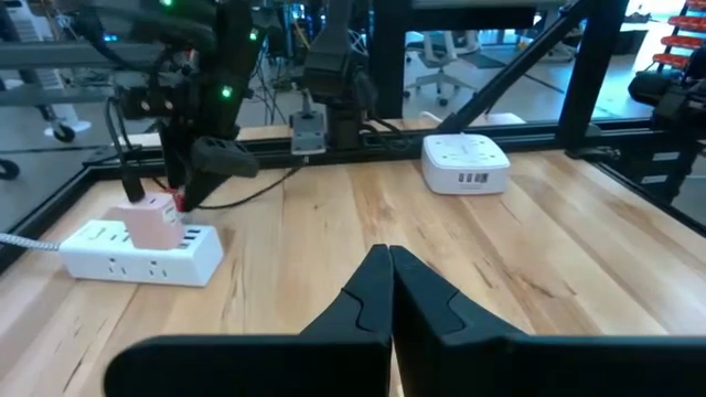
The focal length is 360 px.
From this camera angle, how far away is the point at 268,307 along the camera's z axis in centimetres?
30.9

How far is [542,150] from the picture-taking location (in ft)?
1.886

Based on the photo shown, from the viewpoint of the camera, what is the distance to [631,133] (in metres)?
0.575

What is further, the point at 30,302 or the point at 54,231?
the point at 54,231

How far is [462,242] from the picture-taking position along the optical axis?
1.255 ft

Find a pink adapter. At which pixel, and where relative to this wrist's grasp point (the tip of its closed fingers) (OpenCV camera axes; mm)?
(153,221), offset (-178, -4, 186)

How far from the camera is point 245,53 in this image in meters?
0.337

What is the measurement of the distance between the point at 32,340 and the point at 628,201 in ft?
2.063

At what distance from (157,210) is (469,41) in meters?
3.398

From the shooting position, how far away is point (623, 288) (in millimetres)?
322

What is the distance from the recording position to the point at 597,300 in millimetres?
310

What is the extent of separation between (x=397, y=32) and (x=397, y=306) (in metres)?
0.858

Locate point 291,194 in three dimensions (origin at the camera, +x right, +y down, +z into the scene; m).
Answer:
(-0.084, -0.010, 0.469)

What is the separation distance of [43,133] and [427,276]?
10.766 feet

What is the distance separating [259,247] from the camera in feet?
1.235

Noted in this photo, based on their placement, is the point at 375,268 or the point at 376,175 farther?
the point at 376,175

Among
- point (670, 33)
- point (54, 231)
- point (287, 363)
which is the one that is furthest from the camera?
point (670, 33)

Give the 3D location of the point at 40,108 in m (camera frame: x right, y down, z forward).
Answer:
(-2.130, -0.634, 2.389)
